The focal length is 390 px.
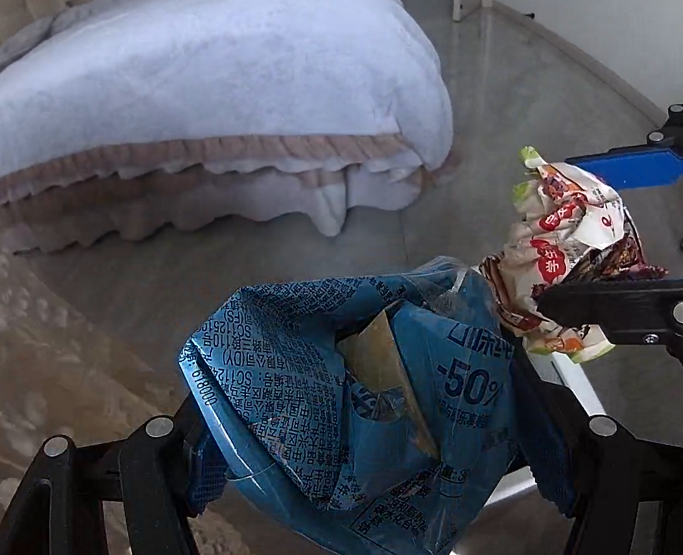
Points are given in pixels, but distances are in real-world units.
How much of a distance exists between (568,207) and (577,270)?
0.073 feet

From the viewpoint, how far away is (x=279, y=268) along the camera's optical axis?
77.1 centimetres

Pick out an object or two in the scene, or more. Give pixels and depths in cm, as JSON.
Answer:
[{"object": "crumpled blue plastic snack bag", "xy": [350, 400], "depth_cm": 7.7}]

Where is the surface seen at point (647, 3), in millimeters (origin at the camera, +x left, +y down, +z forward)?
(-1202, -1094, 892)

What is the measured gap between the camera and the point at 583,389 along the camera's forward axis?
0.256 meters

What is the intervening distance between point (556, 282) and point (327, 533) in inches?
3.89

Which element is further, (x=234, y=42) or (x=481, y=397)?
(x=234, y=42)

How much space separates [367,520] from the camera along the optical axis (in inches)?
2.69

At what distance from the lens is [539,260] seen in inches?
4.51

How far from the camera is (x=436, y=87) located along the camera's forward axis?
1.825ft

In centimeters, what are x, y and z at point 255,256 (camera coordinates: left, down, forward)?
(17.9, -4.1, 79.8)

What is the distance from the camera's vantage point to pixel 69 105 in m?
0.569

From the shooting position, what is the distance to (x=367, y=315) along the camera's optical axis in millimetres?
91

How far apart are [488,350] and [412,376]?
20 mm

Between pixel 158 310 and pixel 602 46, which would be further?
pixel 602 46

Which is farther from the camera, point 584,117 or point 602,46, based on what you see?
point 602,46

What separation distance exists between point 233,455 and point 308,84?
0.583m

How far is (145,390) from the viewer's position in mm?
518
